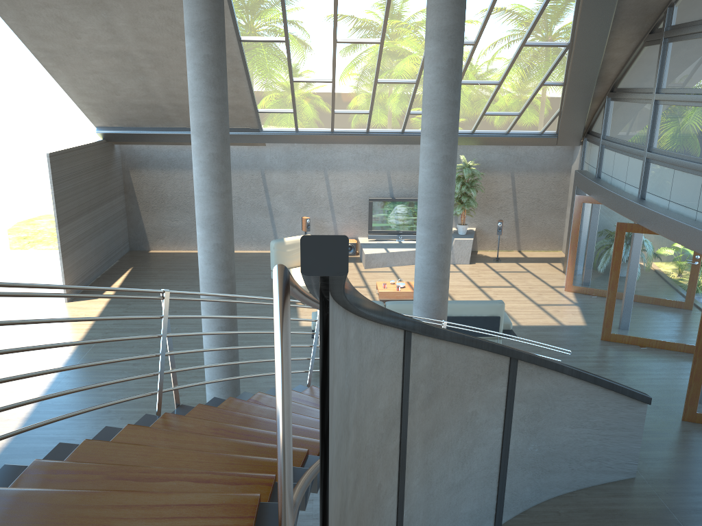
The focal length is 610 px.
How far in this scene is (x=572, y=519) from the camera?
5805 mm

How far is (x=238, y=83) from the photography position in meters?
11.2

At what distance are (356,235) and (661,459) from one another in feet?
30.7

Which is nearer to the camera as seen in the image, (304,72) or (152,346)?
(152,346)

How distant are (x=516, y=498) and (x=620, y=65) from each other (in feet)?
26.7

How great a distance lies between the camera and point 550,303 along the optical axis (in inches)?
458

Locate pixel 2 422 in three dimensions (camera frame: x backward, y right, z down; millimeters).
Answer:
(-7329, -4202, 1921)

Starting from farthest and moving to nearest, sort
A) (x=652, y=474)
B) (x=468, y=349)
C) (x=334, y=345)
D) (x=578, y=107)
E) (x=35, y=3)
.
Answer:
(x=578, y=107) > (x=35, y=3) > (x=652, y=474) > (x=468, y=349) > (x=334, y=345)

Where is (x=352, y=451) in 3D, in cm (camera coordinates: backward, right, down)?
(-278, 1, 86)

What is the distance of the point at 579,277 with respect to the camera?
1217cm

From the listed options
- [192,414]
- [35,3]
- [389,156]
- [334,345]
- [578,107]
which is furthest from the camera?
[389,156]

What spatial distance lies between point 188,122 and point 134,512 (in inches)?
464

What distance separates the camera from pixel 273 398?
4404 mm

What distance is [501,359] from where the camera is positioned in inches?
199

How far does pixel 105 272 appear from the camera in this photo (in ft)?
43.3

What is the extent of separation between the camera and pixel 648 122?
9.52 meters

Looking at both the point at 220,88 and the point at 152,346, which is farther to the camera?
the point at 152,346

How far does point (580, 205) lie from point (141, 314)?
8493 mm

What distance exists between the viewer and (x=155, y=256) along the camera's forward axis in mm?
14446

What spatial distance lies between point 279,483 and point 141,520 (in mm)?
545

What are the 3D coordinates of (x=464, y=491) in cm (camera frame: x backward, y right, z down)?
(-509, 95, 191)

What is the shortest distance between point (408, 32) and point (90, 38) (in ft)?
16.7

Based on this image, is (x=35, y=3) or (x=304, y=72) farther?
(x=304, y=72)
